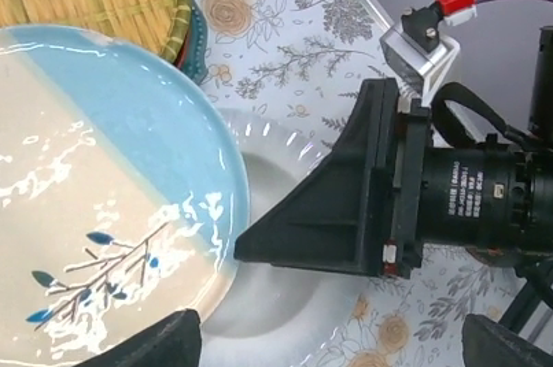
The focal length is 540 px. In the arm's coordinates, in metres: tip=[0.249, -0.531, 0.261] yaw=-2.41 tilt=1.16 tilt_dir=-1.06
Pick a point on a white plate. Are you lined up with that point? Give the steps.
White plate: pixel (280, 314)
Where the gripper would land if lowered straight down: (186, 357)
Gap right in the image ≈ 0.068 m
Gap up in the image ≈ 0.033 m
Image right, in the arm's axes = (cos(yaw), sin(yaw)) = (cos(-2.41), sin(-2.41)) = (-0.744, -0.668)
Image up, in the arm's axes = (-sin(yaw), cos(yaw)) = (0.668, -0.744)
Move = gap right × image right + gap up × image up = 0.068 × (-0.744, -0.668) + 0.033 × (0.668, -0.744) = (-0.029, -0.070) m
New position = tip + move = (0.249, -0.531) + (-0.029, -0.070) = (0.220, -0.601) m
Distance to move = √((-0.029)² + (-0.070)²) = 0.076 m
Lined up (within 0.02 m)? 0.076 ≥ 0.02, so no
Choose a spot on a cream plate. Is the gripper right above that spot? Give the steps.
Cream plate: pixel (78, 184)
Where the gripper would land if lowered straight down: (186, 357)
Gap right in the image ≈ -0.069 m
Gap up in the image ≈ 0.095 m
Image right, in the arm's axes = (cos(yaw), sin(yaw)) = (cos(-2.41), sin(-2.41)) = (-0.744, -0.668)
Image up, in the arm's axes = (-sin(yaw), cos(yaw)) = (0.668, -0.744)
Move = gap right × image right + gap up × image up = -0.069 × (-0.744, -0.668) + 0.095 × (0.668, -0.744) = (0.115, -0.025) m
New position = tip + move = (0.249, -0.531) + (0.115, -0.025) = (0.364, -0.556) m
Distance to move = √(0.115² + (-0.025)²) = 0.118 m
Lined up (within 0.02 m)? 0.118 ≥ 0.02, so no
